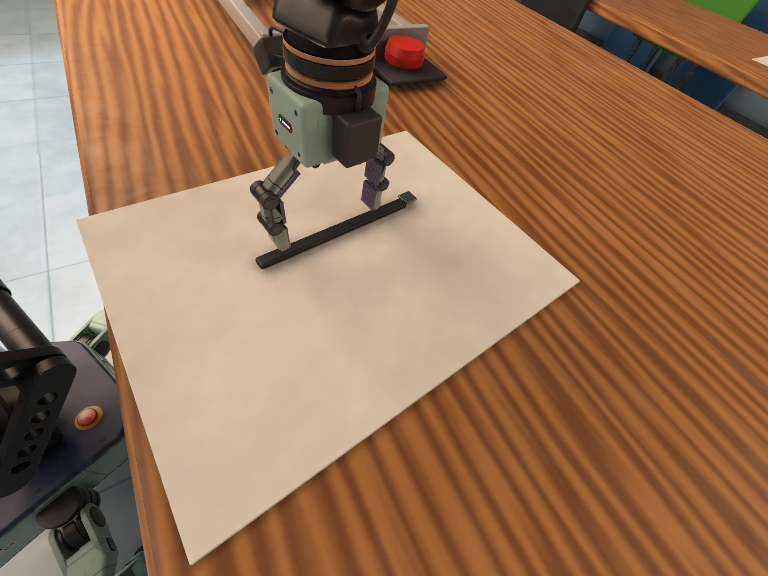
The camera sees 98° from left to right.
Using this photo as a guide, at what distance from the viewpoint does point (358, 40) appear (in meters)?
0.208

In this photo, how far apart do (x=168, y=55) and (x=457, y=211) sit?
57.8cm

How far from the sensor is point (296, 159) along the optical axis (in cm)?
27.4

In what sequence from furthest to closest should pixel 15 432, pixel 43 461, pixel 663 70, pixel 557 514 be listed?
1. pixel 663 70
2. pixel 43 461
3. pixel 15 432
4. pixel 557 514

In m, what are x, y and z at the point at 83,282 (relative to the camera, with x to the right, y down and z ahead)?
(-1.043, -0.019, 1.157)

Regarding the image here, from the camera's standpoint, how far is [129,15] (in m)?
0.647

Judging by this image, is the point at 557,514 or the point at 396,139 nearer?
the point at 557,514

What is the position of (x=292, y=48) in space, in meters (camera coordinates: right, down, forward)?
(-0.058, -0.152, 0.212)

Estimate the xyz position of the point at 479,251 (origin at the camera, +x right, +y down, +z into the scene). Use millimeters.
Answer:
(117, -45, 408)

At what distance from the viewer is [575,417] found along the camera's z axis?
0.307 m

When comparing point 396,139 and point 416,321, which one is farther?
point 396,139

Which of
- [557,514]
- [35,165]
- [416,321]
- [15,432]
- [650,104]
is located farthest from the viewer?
[35,165]

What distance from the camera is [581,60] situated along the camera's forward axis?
0.865 meters

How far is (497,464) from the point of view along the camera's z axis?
0.899 feet

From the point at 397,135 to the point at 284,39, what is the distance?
0.327 m

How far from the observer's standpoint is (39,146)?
1.505 m

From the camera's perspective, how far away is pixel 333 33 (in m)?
0.196

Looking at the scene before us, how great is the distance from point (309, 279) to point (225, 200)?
15.4 centimetres

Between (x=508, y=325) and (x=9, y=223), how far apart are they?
180.3 cm

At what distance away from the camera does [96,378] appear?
2.351 feet

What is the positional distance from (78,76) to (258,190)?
1.604 feet

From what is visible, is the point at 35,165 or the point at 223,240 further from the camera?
the point at 35,165

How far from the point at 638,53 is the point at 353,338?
160.92 inches
